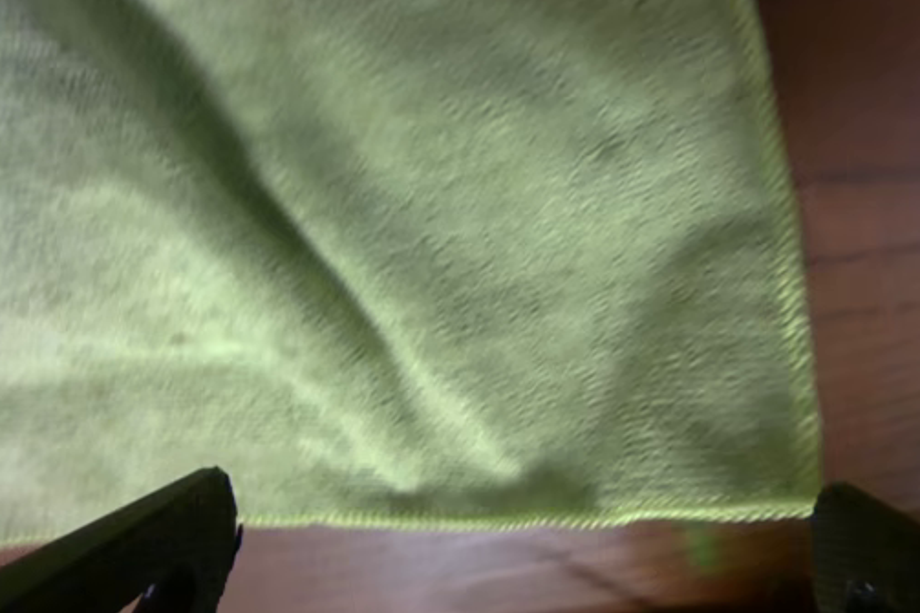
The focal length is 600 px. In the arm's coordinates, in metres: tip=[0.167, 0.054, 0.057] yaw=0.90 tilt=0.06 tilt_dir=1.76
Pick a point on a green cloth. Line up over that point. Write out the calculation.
Green cloth: pixel (368, 229)
Where the gripper would land: (510, 337)
Gap right in the picture ≈ -0.035 m
Gap up in the picture ≈ 0.030 m
Picture right, in the arm's axes = (cos(yaw), sin(yaw)) = (cos(0.90), sin(0.90)) = (0.622, 0.783)
Picture up, in the arm's axes = (-sin(yaw), cos(yaw)) = (-0.783, 0.622)
Move = gap right · picture right + gap up · picture up = -0.035 · (0.622, 0.783) + 0.030 · (-0.783, 0.622) = (-0.045, -0.009) m
Target = tip + move = (0.167, 0.054) + (-0.045, -0.009) = (0.122, 0.045) m
Distance to move = √((-0.045)² + (-0.009)²) = 0.046 m
Lined up to begin with (within 0.02 m)? 0.046 ≥ 0.02, so no
